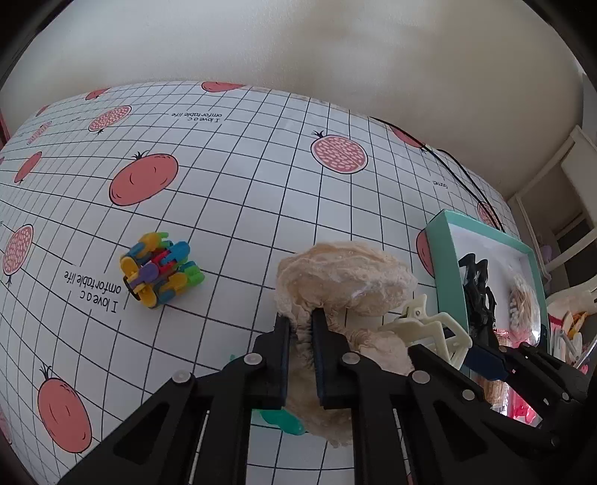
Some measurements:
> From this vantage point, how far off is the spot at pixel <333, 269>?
About 11.1 centimeters.
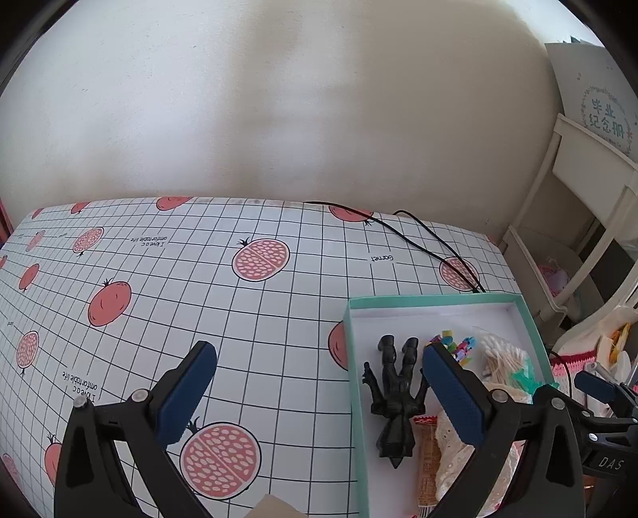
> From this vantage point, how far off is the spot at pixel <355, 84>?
About 26.9 centimeters.
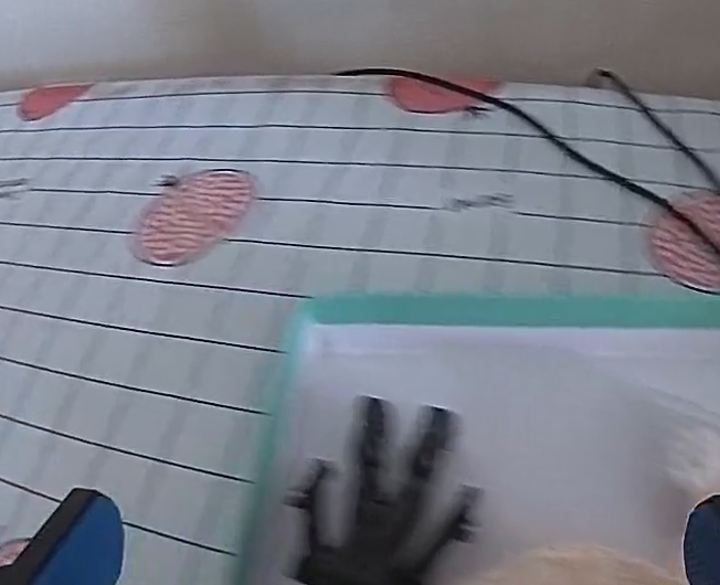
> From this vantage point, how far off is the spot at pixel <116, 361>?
About 30.3 centimeters.
